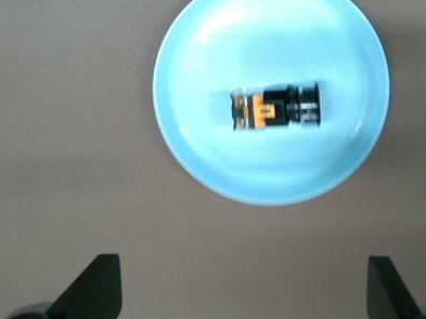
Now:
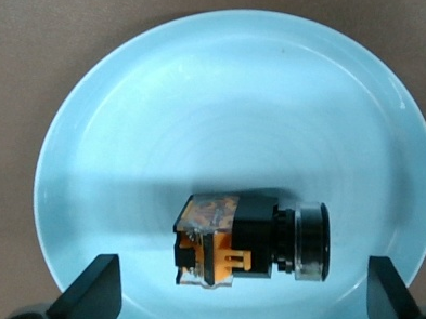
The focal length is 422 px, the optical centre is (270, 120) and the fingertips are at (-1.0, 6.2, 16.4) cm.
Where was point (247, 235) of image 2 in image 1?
[271, 97]
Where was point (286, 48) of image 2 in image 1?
out of view
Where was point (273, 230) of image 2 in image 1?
[287, 96]
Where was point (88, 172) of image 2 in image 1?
[182, 78]
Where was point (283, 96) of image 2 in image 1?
[292, 25]
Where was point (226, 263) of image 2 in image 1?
[260, 114]
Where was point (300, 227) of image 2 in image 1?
[302, 95]
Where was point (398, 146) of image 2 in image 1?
[363, 53]
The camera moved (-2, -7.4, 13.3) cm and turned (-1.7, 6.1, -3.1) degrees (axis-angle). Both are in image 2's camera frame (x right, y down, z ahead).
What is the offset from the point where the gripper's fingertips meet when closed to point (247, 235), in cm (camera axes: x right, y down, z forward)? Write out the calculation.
Match in image 1: (271, 97)
Lens distortion: small
Without the rotation = (271, 97) rotated by (1.7, -6.1, 3.1) degrees = (227, 83)
Parallax in y = 83 - 235 = -152 px
Pixels from centre = 83 - 120 = -37 px
Depth = (focal length × move down - pixels from centre × move ahead) / parallax = (422 × (-7.4) - (-37) × 13.3) / (-152) = (-3122.8 - (-492.1)) / (-152) = -2630.7 / (-152) = 17.3 cm
Right of the camera = (x - centre x) × depth / focal length = (247 - 270) × 17.3 / 422 = -0.9 cm
Down from the camera = (y - centre y) × depth / focal length = (235 - 120) × 17.3 / 422 = 4.7 cm
Offset = (right, down, depth) - fingertips = (-0.9, 4.7, 17.3) - (-1.0, 6.2, 16.4) = (0.1, -1.5, 0.9) cm
Would closing now pinch that exact spot? maybe
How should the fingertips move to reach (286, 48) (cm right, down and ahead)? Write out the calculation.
Match in image 1: out of view, so can't triangulate
Estimated depth ≈ 18.8 cm
Right of the camera = (x - centre x) × depth / focal length = (286 - 270) × 18.8 / 422 = 0.7 cm
Down from the camera = (y - centre y) × depth / focal length = (48 - 120) × 18.8 / 422 = -3.2 cm
Offset = (right, down, depth) - fingertips = (0.7, -3.2, 18.8) - (-1.0, 6.2, 16.4) = (1.7, -9.4, 2.4) cm
Would closing now pinch that exact spot? no
